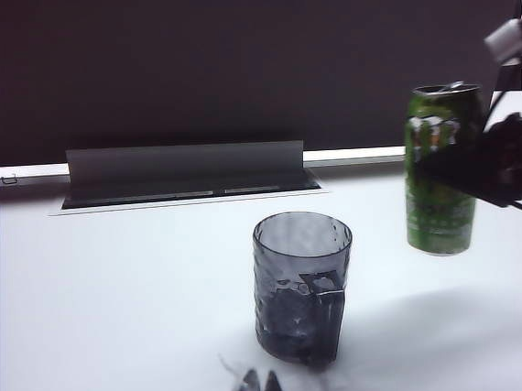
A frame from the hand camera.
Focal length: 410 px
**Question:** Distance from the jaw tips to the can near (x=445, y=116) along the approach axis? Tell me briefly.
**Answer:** Still 25.9 centimeters.

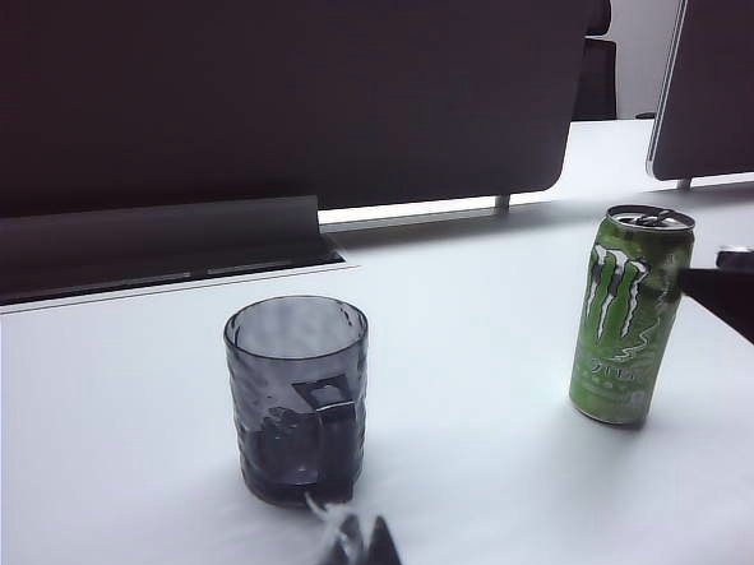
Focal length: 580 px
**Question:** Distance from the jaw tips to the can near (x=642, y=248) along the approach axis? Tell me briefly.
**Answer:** Still 25.2 centimeters.

